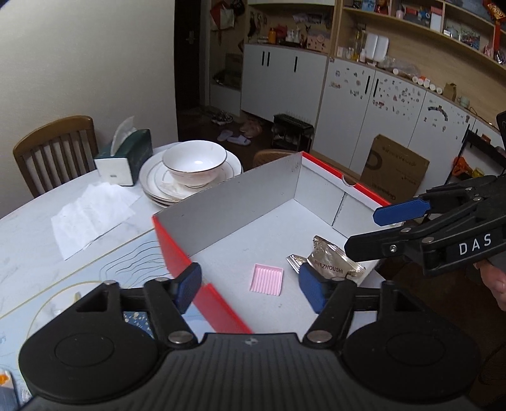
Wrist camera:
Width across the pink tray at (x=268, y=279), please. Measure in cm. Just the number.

4.3

